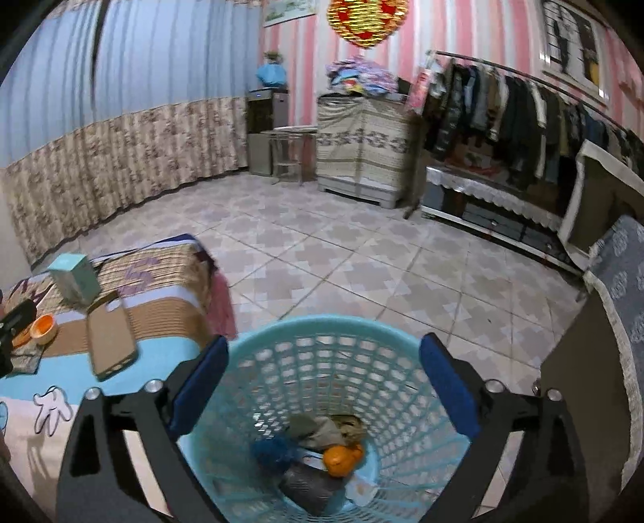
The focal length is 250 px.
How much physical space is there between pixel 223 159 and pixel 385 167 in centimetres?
188.6

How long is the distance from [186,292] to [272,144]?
2548 millimetres

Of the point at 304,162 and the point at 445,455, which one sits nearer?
the point at 445,455

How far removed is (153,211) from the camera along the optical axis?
1813 millimetres

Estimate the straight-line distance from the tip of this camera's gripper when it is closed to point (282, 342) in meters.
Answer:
0.134

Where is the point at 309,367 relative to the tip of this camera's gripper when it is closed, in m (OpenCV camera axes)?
(-0.017, 0.087, 0.150)

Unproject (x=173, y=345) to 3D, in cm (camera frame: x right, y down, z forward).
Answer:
(-16.8, 9.1, 23.1)

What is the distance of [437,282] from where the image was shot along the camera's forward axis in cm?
113.7

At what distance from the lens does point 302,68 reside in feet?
6.818

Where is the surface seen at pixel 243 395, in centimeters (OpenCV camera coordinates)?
(-8.5, 14.1, 23.0)

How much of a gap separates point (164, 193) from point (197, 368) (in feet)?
9.238

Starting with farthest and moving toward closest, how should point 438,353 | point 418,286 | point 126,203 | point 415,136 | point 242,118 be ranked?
point 242,118 → point 126,203 → point 415,136 → point 418,286 → point 438,353

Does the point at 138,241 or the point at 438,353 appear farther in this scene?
the point at 138,241

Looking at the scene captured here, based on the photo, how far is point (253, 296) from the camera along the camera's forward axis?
39.79 inches

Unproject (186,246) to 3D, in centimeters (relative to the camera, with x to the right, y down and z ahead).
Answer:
(-25.7, -3.4, 41.9)

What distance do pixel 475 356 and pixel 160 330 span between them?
96.6 centimetres

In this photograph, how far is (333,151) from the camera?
189.8cm

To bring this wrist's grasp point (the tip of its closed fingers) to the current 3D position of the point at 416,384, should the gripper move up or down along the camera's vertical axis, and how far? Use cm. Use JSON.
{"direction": "down", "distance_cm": 9.4}

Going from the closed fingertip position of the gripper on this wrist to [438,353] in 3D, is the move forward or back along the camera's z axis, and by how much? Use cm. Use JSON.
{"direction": "back", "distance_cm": 4.2}

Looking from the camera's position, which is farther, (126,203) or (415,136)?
(126,203)

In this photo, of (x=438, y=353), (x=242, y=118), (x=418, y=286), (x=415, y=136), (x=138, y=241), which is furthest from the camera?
(x=242, y=118)

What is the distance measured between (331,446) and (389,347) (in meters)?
0.176

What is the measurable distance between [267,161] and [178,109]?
1.186 metres

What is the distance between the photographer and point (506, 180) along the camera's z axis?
152.9cm

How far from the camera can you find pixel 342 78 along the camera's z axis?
1.539 metres

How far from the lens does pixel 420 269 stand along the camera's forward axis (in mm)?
1222

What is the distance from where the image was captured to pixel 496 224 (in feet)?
4.901
